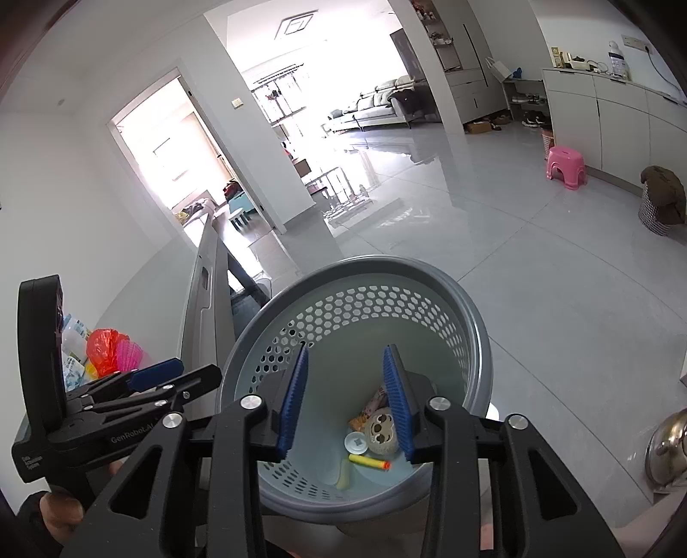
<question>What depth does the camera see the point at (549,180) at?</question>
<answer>136.7cm</answer>
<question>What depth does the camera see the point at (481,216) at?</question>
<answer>143.1cm</answer>
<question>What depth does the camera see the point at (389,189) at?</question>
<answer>220.2cm</answer>
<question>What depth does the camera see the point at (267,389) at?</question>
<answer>9.0cm</answer>
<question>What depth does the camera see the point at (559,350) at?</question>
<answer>71.8cm</answer>
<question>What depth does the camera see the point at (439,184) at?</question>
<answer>191.3cm</answer>
